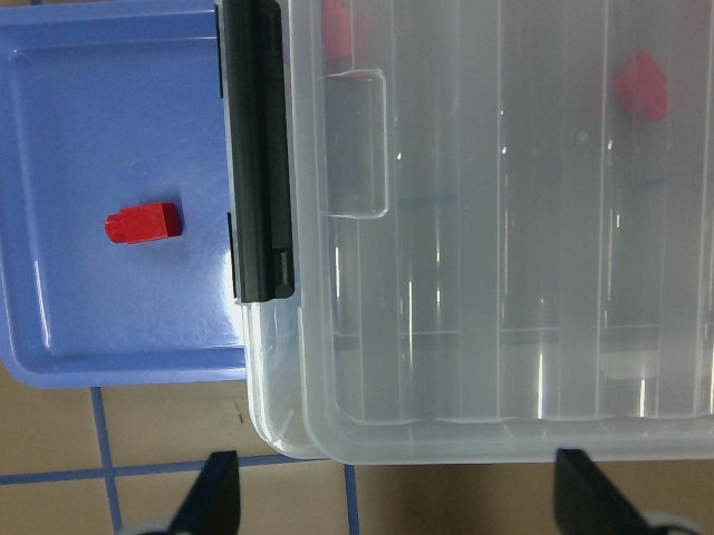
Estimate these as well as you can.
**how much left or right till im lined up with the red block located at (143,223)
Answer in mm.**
left: 202mm

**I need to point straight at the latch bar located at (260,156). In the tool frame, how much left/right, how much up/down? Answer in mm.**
left: 71mm / up: 109mm

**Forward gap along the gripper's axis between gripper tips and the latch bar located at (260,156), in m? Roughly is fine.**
0.16m

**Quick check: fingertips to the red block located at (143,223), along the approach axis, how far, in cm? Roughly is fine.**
30cm

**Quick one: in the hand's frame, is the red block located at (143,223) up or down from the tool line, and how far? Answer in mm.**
up: 67mm

